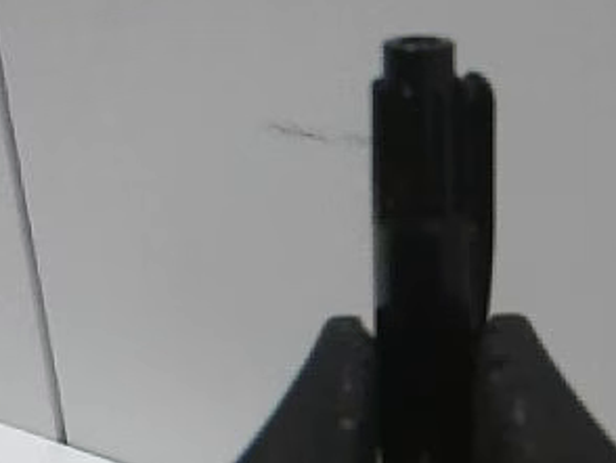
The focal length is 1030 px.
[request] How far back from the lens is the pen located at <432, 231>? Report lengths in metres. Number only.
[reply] 0.11
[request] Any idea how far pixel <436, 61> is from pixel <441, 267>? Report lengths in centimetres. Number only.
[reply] 2
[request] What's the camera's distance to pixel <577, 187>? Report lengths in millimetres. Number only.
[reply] 289
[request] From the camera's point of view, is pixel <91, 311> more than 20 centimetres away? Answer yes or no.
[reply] Yes
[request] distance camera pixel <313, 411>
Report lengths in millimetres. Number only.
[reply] 97
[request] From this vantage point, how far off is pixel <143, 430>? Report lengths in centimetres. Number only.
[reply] 44
